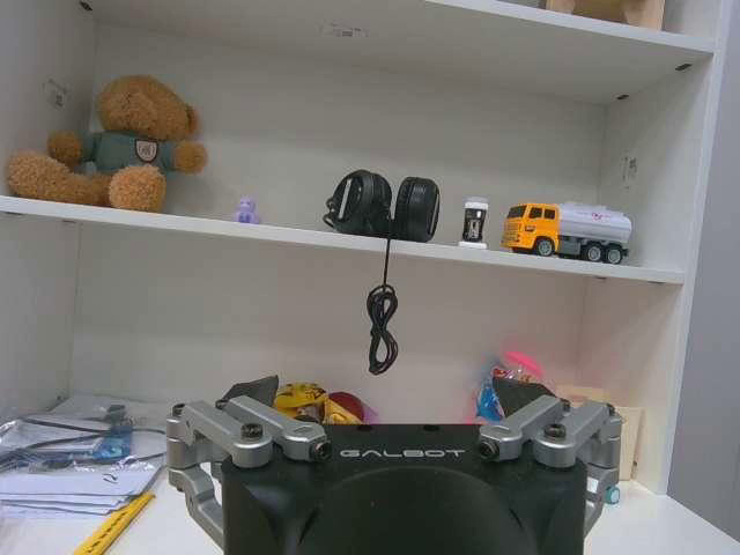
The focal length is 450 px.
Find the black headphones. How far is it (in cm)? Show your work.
Pixel: (359, 205)
Edge pixels: (330, 198), (439, 213)
Span in the image = √((439 - 330)² + (213 - 198)²) = 110 px
Real span ≈ 16.4 cm
Depth = focal length · real span / span in the image = 450 · 16.4 / 110 = 67.1 cm
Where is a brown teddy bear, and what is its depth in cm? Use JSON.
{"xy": [142, 145], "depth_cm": 70.8}
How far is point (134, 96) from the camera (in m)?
0.685
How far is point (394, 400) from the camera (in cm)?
87.6
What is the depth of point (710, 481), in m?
0.981
